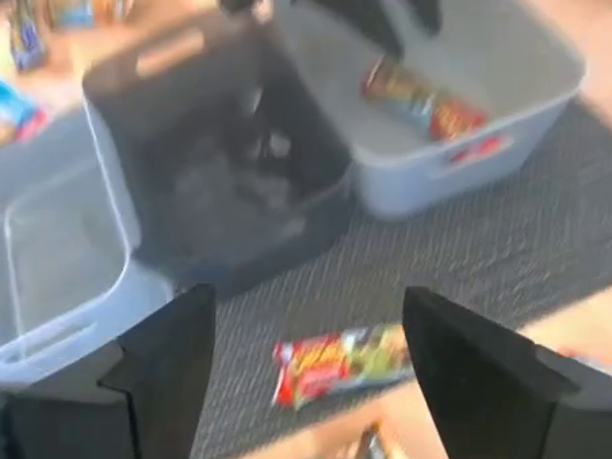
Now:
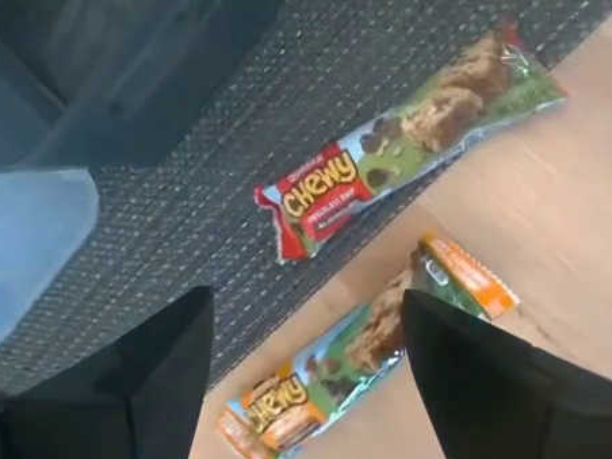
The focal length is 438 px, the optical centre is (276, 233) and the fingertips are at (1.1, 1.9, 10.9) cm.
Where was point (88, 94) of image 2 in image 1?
[210, 253]
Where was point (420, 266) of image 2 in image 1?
[367, 443]
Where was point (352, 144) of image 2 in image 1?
[349, 339]
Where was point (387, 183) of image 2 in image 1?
[361, 375]
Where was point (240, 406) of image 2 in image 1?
out of view
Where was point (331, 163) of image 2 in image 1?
[331, 345]
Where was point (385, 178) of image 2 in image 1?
[360, 371]
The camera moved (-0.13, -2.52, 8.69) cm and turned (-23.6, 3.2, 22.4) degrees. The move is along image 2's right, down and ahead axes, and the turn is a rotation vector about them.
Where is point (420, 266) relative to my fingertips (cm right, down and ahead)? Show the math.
Match in image 1: (367, 443)
Lens distortion: small
With the camera's turn undone = (367, 443) rotated by (23.6, -3.2, -22.4) degrees = (368, 211)
Disparity in y = 211 − 266 = -55 px
Pixels from centre = 211 − 233 = -22 px
Depth = (focal length × move down − pixels from centre × move ahead) ÷ disparity = (438 × (-2.52) − (-22) × 8.69) ÷ (-55) = (-1103.76 − (-191.18)) ÷ (-55) = -912.58 ÷ (-55) = 16.6 cm
Right of the camera = (x − centre x) × depth ÷ focal length = (420 − 276) × 16.6 ÷ 438 = 5.5 cm
Down from the camera = (y − centre y) × depth ÷ focal length = (266 − 233) × 16.6 ÷ 438 = 1.3 cm
Offset = (right, down, depth) − fingertips = (5.5, 1.3, 16.6) − (1.1, 1.9, 10.9) = (4.4, -0.6, 5.7) cm
Would the fingertips close on that exact spot? no
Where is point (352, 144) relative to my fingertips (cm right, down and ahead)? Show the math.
Match in image 1: (349, 339)
Lens distortion: small
With the camera's turn undone = (349, 339) rotated by (23.6, -3.2, -22.4) degrees = (324, 129)
Disparity in x = 324 − 352 = -28 px
Pixels from centre = 324 − 276 = 48 px
Depth = (focal length × move right − pixels from centre × move ahead) ÷ disparity = (438 × (-0.13) − 48 × 8.69) ÷ (-28) = (-56.94 − 417.12) ÷ (-28) = -474.06 ÷ (-28) = 16.9 cm
Right of the camera = (x − centre x) × depth ÷ focal length = (352 − 276) × 16.9 ÷ 438 = 2.9 cm
Down from the camera = (y − centre y) × depth ÷ focal length = (144 − 233) × 16.9 ÷ 438 = -3.4 cm
Offset = (right, down, depth) − fingertips = (2.9, -3.4, 16.9) − (1.1, 1.9, 10.9) = (1.8, -5.3, 6.0) cm
Would the fingertips close on that exact spot? no
